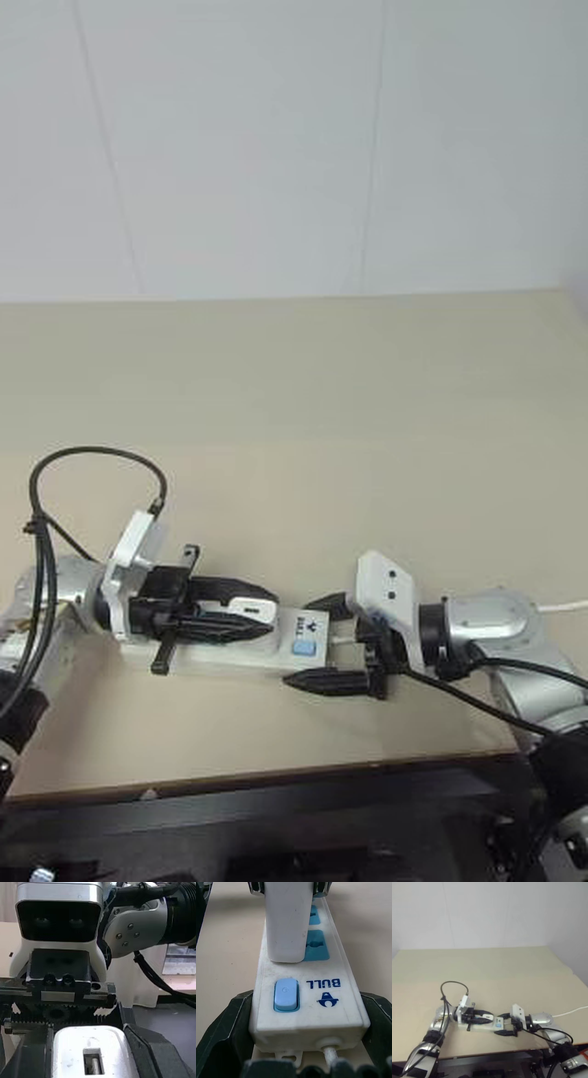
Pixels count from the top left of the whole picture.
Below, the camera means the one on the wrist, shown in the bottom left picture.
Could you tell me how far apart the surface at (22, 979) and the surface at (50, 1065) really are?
0.103 metres.
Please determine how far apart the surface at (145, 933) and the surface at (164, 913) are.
0.021 metres.
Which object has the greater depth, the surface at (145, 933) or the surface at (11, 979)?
The surface at (145, 933).
